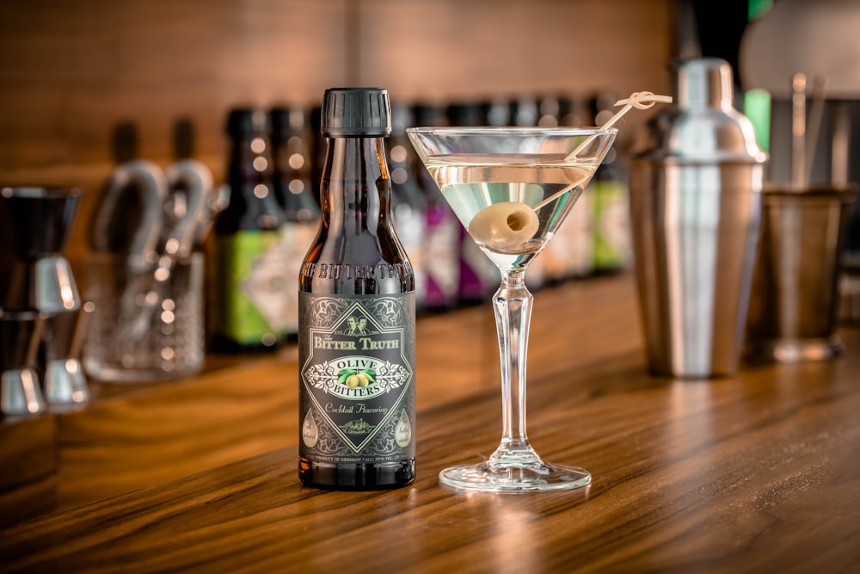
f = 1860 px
Let's figure out how wide the stainless steel cocktail shaker is.
About 7.9 cm
The blurred liquor bottle at (249, 244) width?
About 5.3 cm
Guess the length of the glass foot.
About 7.2 cm
How long is the martini glass, measured along its longest visible side?
About 17.3 cm
From the camera's point of view, which is nearer: the glass foot or the blurred liquor bottle at (249, 244)?
The glass foot
what length is the stainless steel cocktail shaker
About 19.6 cm
What would a ruler say the blurred liquor bottle at (249, 244) is, lengthwise?
About 19.4 cm
